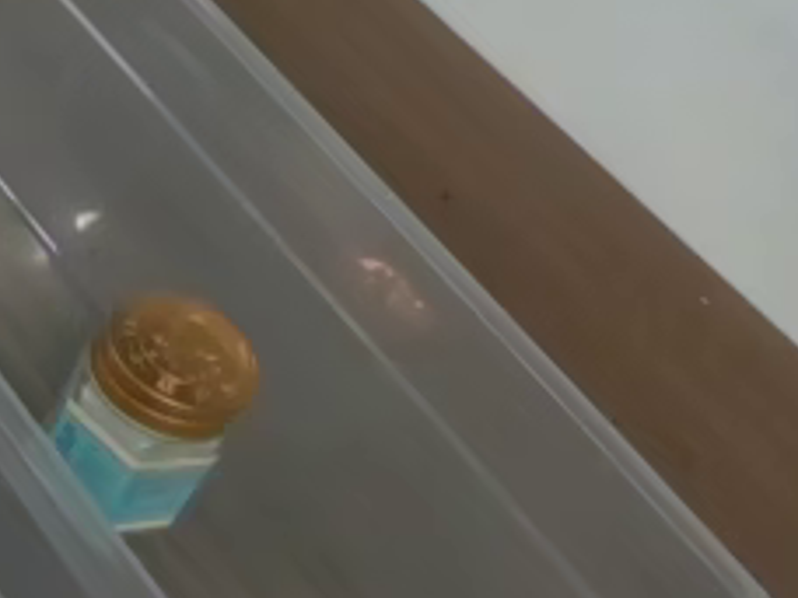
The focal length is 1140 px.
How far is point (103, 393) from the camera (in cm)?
26.8
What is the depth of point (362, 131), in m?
0.544
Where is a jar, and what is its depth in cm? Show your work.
Position in the image: (166, 372)
Edge pixels: (77, 361), (217, 454)
Size in the image = √((217 − 77)² + (454 − 361)²) = 168 px
Real size ≈ 4.1 cm
Distance = focal length × real size / size in the image = 1140 × 4.1 / 168 = 27.8 cm
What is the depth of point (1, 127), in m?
0.361
